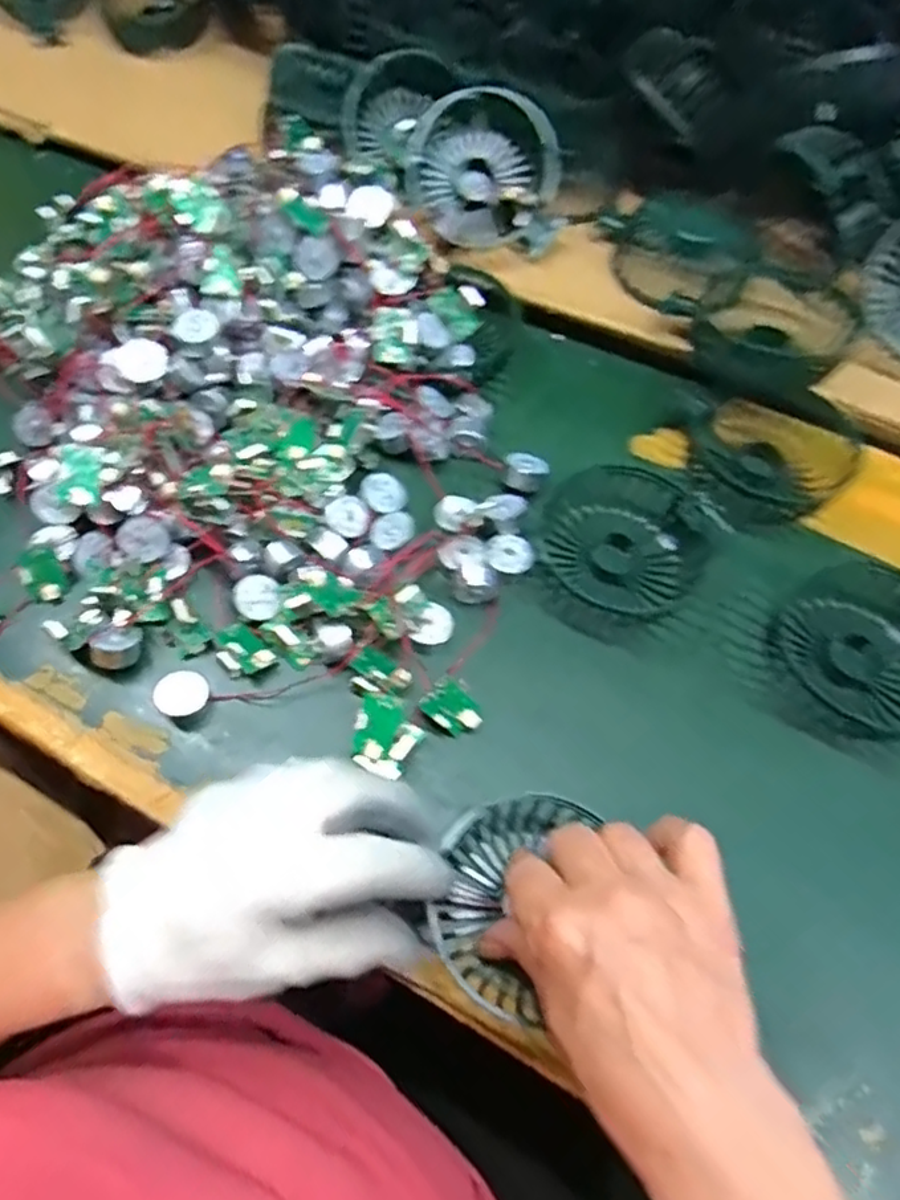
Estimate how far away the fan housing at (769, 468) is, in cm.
44.3
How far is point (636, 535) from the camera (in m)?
0.403
